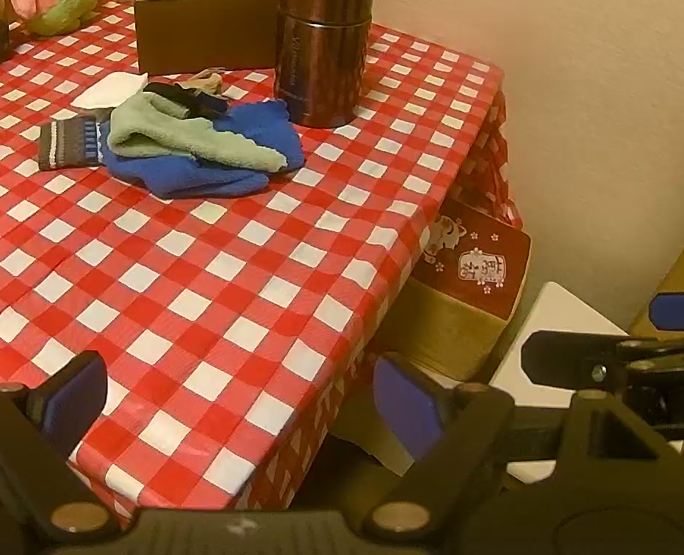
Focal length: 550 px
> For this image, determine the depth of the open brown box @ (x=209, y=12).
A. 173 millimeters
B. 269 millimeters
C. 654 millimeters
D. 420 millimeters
C
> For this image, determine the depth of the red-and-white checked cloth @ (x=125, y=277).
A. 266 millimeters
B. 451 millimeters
B
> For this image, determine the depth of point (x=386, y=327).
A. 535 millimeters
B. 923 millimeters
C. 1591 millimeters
B
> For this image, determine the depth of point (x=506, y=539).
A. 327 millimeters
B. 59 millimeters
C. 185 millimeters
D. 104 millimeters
B
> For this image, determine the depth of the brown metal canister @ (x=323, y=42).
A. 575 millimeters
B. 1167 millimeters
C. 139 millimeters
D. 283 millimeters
A
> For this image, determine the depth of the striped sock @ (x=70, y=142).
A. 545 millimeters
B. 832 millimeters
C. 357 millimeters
A
